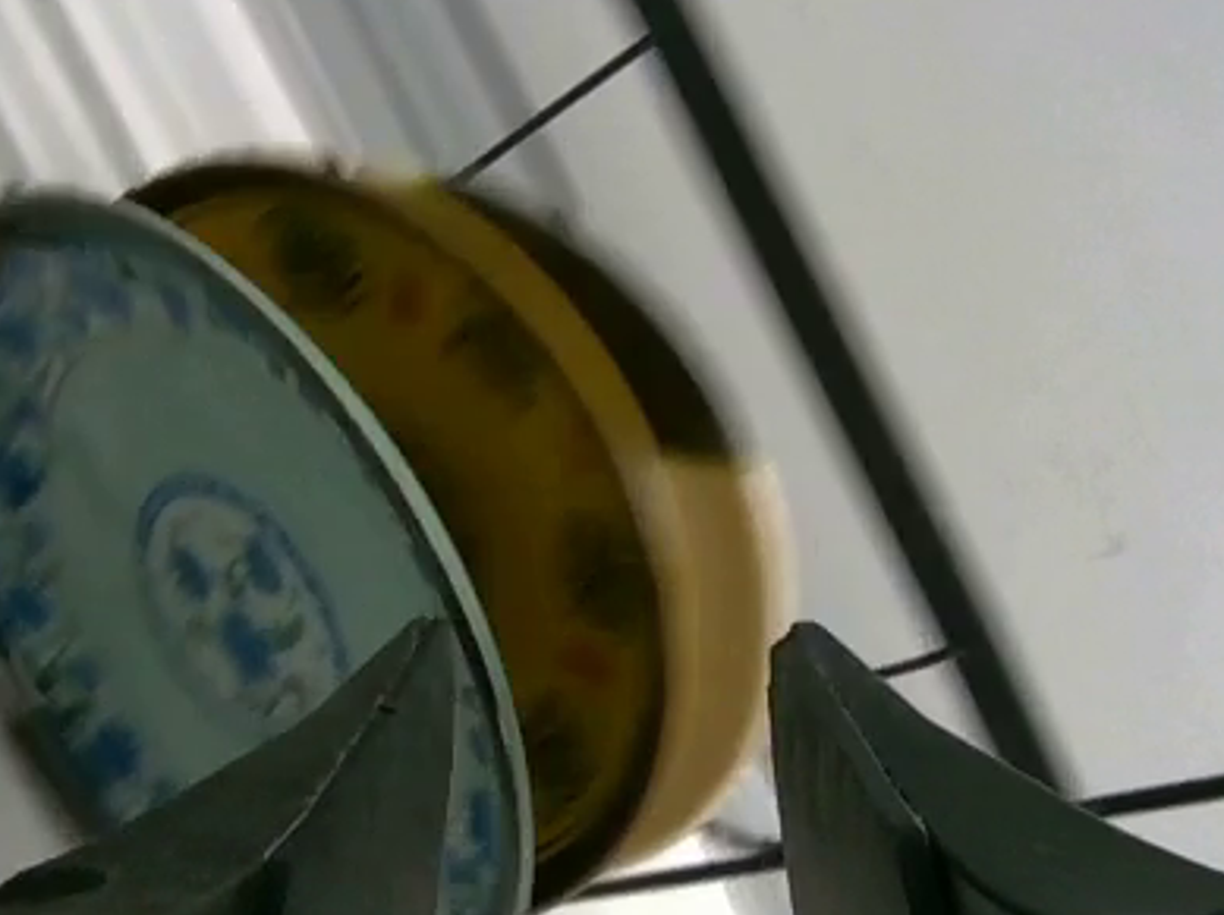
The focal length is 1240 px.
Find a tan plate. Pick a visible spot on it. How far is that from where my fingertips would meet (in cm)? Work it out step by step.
Where the fingertips would meet: pixel (613, 651), depth: about 14.9 cm
Tan plate: pixel (476, 363), depth: about 20.7 cm
Ahead = object depth - fingertip depth = 20.7 - 14.9 = 5.8 cm
Right of the fingertips: about -2.4 cm
Down from the fingertips: about -4.0 cm
Distance = sqrt(ahead^2 + right^2 + down^2) = sqrt(5.8^2 + (-2.4)^2 + (-4.0)^2) = 7.4 cm
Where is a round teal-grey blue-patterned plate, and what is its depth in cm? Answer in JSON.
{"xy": [168, 517], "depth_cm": 21.8}
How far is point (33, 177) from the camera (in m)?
0.290
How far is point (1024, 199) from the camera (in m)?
0.349
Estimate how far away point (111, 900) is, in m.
0.069
